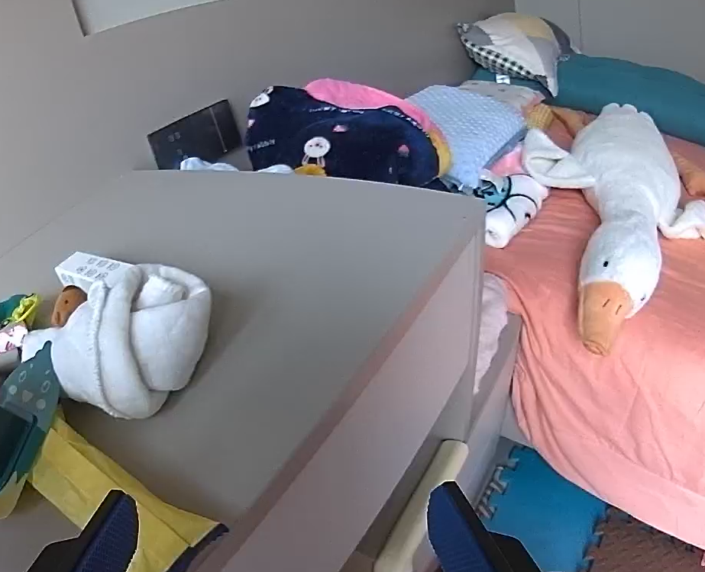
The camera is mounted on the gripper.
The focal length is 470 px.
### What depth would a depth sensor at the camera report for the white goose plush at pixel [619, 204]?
30.1 inches.

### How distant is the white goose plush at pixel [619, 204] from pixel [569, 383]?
13.6 inches.

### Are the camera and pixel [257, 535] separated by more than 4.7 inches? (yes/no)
Yes.

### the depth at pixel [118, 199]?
20.2 inches.

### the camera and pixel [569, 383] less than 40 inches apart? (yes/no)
Yes.

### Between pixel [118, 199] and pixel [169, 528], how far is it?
18.4 inches.

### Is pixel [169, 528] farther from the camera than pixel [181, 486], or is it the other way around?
Pixel [181, 486].

